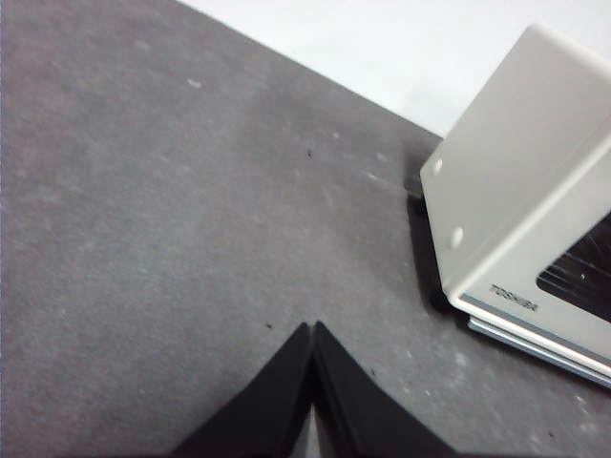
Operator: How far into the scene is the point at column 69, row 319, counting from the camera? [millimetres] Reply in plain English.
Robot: Seen from the camera, the point at column 69, row 319 lies at a depth of 217 millimetres.
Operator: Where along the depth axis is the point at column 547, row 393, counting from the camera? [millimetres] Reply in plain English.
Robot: The range from the camera to the point at column 547, row 393 is 342 millimetres.
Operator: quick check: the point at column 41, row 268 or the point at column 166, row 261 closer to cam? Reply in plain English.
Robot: Looking at the point at column 41, row 268 and the point at column 166, row 261, the camera sits closer to the point at column 41, row 268.
